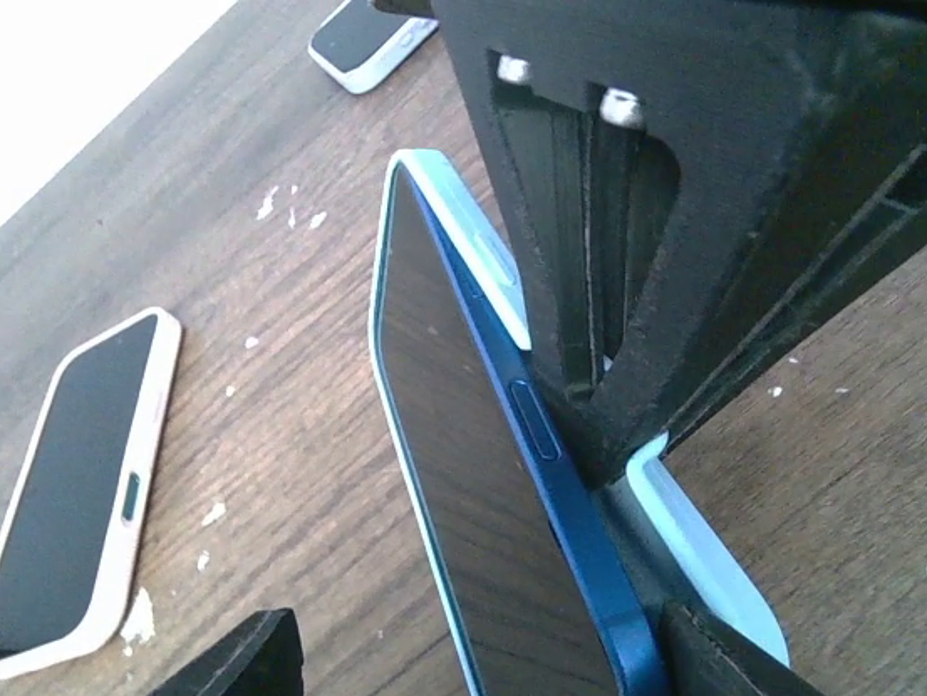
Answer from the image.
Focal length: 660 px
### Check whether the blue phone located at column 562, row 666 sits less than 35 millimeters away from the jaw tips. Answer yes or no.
yes

